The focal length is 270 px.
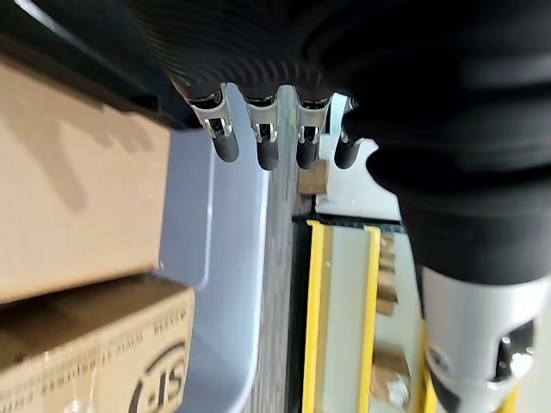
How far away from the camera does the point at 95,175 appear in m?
0.200

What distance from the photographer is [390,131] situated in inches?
2.22

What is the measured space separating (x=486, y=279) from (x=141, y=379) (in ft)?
0.868

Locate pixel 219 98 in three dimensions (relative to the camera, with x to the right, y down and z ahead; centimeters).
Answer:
(-2.5, -5.0, 11.0)

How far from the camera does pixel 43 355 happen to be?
0.511 ft

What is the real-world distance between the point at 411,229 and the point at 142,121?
0.230 meters

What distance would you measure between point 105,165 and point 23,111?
0.058 m

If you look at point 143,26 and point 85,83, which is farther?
point 85,83

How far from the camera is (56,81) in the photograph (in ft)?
0.525

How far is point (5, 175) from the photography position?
0.151 m

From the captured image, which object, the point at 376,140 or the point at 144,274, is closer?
the point at 376,140

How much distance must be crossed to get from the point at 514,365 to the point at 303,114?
0.128 meters

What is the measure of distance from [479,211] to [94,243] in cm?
24.2

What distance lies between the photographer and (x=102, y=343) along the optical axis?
0.191 metres

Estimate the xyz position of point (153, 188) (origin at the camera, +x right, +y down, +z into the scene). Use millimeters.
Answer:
(-118, -31, 248)

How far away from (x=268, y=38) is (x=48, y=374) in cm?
21.6

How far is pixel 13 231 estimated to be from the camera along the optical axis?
0.161 metres

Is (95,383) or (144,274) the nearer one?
(95,383)

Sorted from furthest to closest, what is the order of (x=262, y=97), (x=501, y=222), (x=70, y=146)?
(x=70, y=146) > (x=262, y=97) > (x=501, y=222)

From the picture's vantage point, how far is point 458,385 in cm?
7.8

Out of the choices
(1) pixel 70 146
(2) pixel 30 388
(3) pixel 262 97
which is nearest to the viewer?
(3) pixel 262 97

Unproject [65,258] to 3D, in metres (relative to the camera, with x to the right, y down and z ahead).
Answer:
(-0.154, 0.026, 0.191)

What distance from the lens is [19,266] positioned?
167 millimetres
